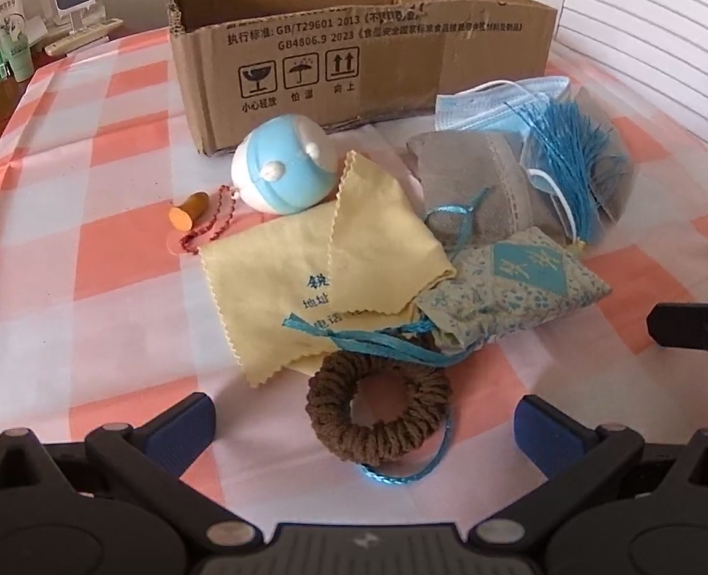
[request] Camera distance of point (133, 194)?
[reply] That's 233 millimeters.
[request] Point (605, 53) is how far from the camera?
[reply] 427 millimeters or so.
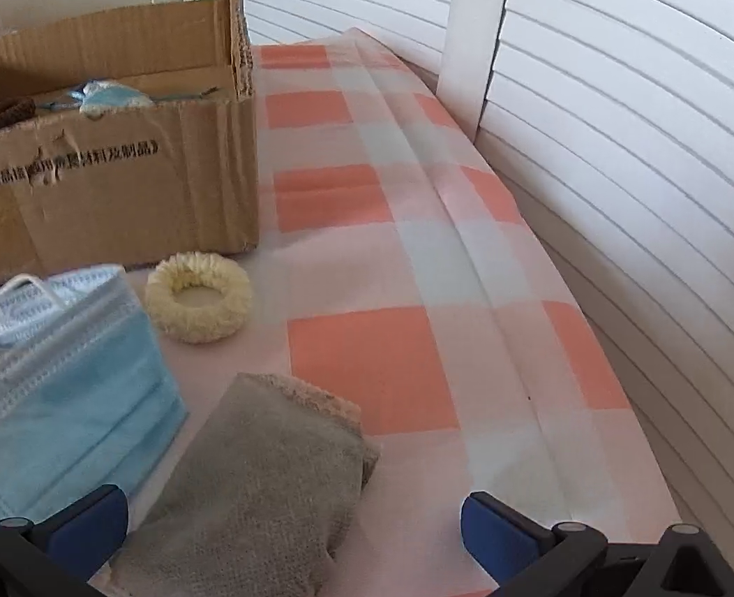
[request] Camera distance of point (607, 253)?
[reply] That's 330 millimeters.
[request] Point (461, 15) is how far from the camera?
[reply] 350 millimeters or so.
